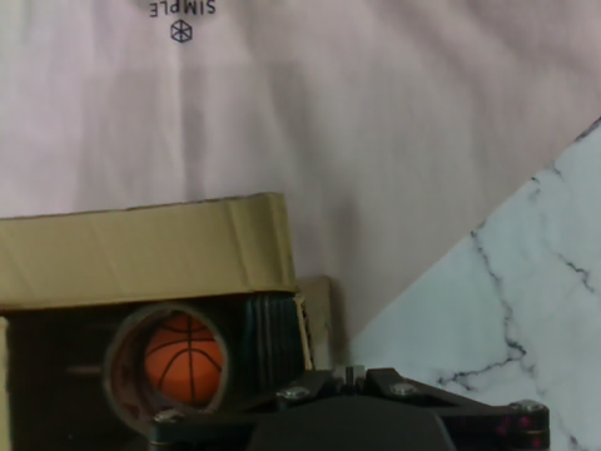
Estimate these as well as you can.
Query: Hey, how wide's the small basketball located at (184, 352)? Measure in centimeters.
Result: 5.5 centimeters.
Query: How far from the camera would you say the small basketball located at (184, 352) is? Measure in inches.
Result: 14.6 inches.
